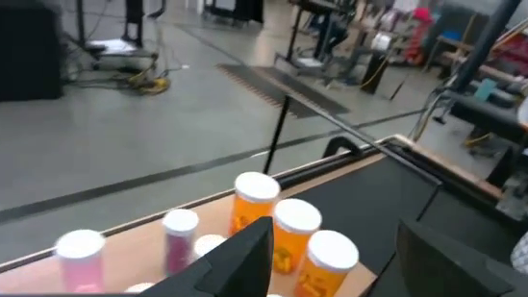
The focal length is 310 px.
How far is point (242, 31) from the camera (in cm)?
540.6
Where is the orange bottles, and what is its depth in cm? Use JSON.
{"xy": [292, 235], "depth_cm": 28.2}
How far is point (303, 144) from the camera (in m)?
2.54
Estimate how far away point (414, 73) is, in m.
5.75
